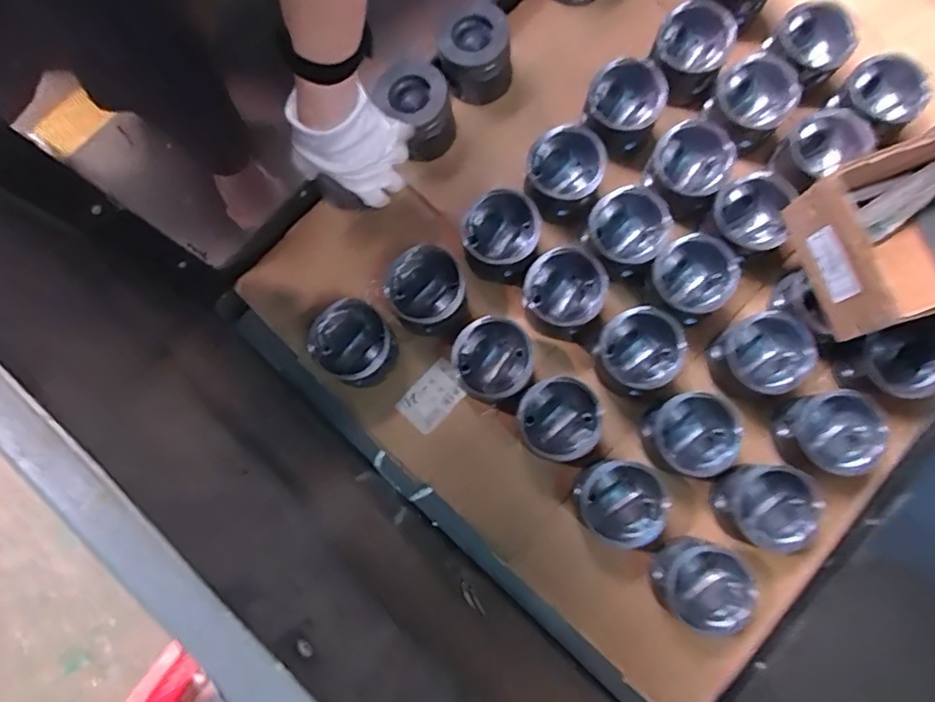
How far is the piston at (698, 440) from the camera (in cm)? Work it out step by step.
Edge pixels: (640, 432), (743, 432)
Actual size ≈ 11.0 cm
Apparent size = 743 - 640 = 103 px
Focal length ≈ 620 px
Depth = focal length × actual size / apparent size = 620 × 11.0 / 103 = 66.2 cm
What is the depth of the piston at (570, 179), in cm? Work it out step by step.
Edge pixels: (565, 124), (565, 223)
Actual size ≈ 11.3 cm
Apparent size = 223 - 124 = 99 px
Depth = focal length × actual size / apparent size = 620 × 11.3 / 99 = 70.8 cm
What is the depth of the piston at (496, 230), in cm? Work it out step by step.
Edge pixels: (502, 188), (502, 283)
Actual size ≈ 10.8 cm
Apparent size = 283 - 188 = 95 px
Depth = focal length × actual size / apparent size = 620 × 10.8 / 95 = 70.5 cm
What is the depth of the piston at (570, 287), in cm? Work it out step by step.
Edge pixels: (565, 246), (565, 339)
Actual size ≈ 10.4 cm
Apparent size = 339 - 246 = 93 px
Depth = focal length × actual size / apparent size = 620 × 10.4 / 93 = 69.3 cm
